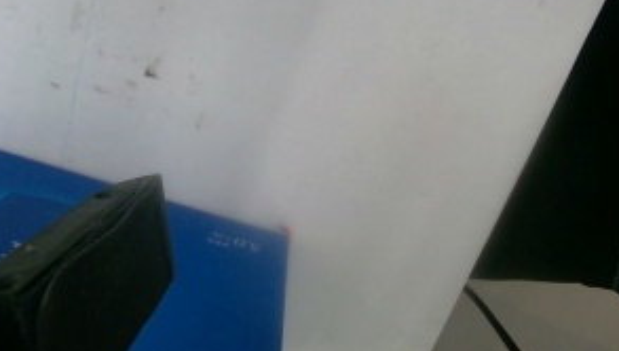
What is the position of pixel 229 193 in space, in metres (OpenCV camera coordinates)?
(-0.053, 0.012, 0.317)

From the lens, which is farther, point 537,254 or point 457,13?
point 537,254

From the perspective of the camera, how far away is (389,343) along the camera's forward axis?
0.362 meters

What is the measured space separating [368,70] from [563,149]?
0.831 ft

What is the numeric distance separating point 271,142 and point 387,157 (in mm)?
79

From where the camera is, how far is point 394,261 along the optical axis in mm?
338

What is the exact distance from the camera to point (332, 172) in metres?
0.314

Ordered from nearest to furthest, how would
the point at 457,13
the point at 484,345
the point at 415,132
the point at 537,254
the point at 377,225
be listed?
the point at 457,13 < the point at 415,132 < the point at 377,225 < the point at 537,254 < the point at 484,345

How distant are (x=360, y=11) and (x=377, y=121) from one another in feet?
0.232

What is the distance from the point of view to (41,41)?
0.282 meters

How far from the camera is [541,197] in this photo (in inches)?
17.30

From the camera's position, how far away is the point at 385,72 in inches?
11.47

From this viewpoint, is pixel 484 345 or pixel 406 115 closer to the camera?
pixel 406 115

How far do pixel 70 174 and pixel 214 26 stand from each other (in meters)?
0.132

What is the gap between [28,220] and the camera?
0.245 meters

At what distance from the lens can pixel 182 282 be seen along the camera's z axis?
0.793ft

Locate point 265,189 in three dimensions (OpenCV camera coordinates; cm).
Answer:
(-2.9, 0.9, 31.6)

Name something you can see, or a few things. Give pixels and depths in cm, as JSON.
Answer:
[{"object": "blue carton", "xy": [216, 326], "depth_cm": 22.0}]
